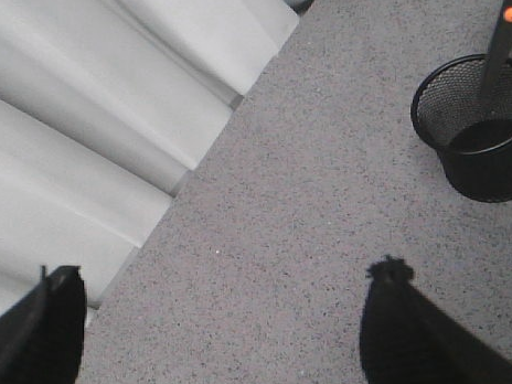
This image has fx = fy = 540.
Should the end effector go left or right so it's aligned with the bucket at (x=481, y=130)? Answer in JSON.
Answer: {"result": "right"}
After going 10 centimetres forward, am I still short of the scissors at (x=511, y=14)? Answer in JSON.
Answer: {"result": true}
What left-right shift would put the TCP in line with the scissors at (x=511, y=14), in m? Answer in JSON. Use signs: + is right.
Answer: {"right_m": 0.183}
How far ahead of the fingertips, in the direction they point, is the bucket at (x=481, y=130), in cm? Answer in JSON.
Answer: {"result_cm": 37.0}
